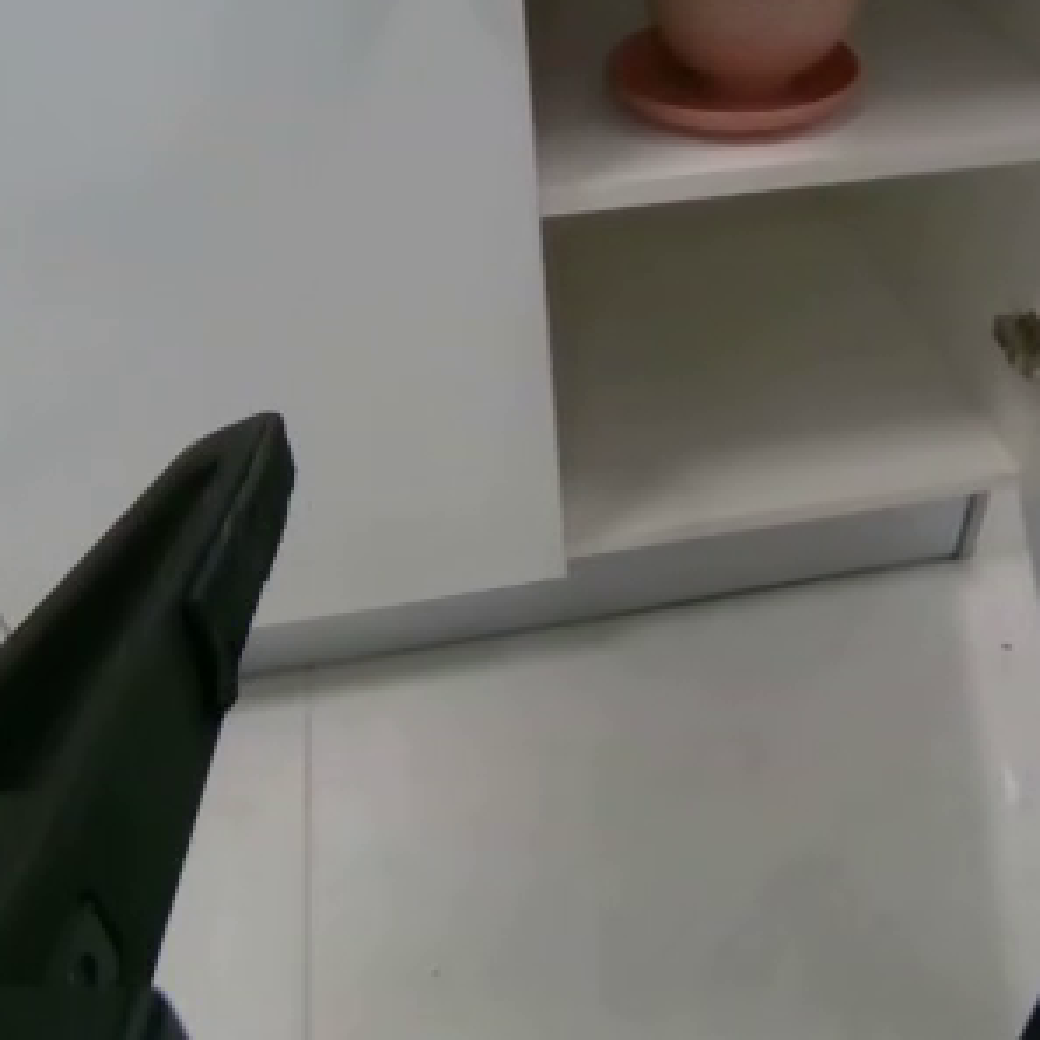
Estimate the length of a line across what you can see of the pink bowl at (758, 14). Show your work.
Actual size: about 12.6 cm
Edge pixels: (653, 14), (856, 14)
Size in pixels = 856 - 653 = 203 px
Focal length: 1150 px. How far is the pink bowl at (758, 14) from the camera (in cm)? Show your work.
Depth = focal length * actual size / size in pixels = 1150 * 12.6 / 203 = 71.4 cm
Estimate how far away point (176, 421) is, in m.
0.672
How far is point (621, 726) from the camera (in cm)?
85.1
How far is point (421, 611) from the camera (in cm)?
87.0
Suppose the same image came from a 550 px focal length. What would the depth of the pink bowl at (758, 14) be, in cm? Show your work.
Depth = focal length * actual size / size in pixels = 550 * 12.6 / 203 = 34.1 cm
